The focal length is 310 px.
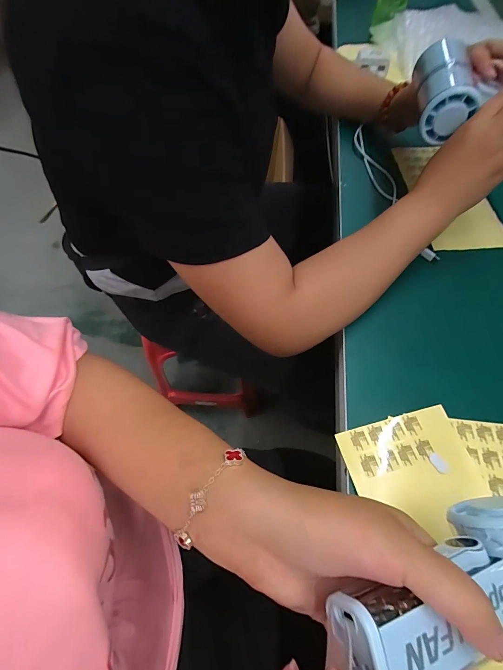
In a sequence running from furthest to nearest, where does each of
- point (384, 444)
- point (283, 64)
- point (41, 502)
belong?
1. point (283, 64)
2. point (384, 444)
3. point (41, 502)

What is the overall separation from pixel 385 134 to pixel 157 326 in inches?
19.27

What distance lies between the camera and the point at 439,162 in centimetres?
33.1

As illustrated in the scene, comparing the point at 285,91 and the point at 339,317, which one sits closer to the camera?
the point at 339,317

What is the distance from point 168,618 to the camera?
11.88 inches

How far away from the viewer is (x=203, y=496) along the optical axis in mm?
159

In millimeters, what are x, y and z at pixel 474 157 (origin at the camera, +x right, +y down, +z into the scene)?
(219, -174, 308)

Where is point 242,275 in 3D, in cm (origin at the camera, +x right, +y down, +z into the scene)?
(-0.8, -5.3, 27.6)

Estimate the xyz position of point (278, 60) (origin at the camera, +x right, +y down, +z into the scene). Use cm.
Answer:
(4.3, -43.8, 50.1)

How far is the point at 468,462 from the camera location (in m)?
0.272

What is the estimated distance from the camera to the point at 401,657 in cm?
12.3

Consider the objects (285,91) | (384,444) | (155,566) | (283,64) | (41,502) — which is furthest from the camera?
(285,91)

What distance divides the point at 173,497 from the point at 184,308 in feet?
1.246

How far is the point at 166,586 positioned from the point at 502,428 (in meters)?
0.355

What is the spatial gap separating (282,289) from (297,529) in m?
0.204

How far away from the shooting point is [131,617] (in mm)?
266

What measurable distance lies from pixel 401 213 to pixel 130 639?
0.467 meters

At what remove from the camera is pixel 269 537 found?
0.475 ft

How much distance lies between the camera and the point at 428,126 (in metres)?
0.343

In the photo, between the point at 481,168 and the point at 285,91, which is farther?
the point at 285,91

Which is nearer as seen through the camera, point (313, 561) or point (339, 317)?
point (313, 561)

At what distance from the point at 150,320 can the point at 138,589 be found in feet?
1.219

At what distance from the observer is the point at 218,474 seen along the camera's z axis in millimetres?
160
